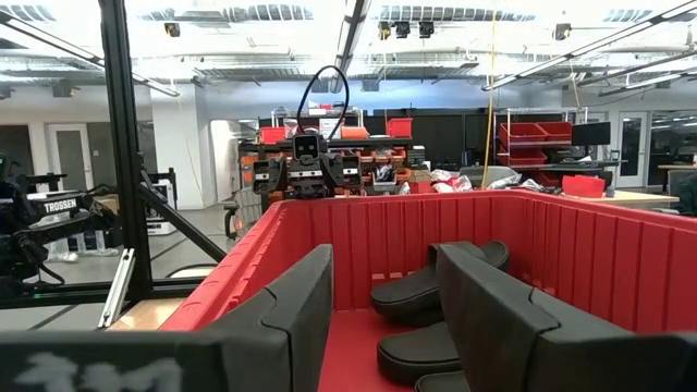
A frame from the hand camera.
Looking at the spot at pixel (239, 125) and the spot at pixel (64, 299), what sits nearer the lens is the spot at pixel (64, 299).
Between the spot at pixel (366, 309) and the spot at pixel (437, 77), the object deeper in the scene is the spot at pixel (437, 77).
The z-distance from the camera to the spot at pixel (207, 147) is 5.94 m.
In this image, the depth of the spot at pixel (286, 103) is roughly 5.91 m.
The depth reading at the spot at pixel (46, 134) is 5.27 m.
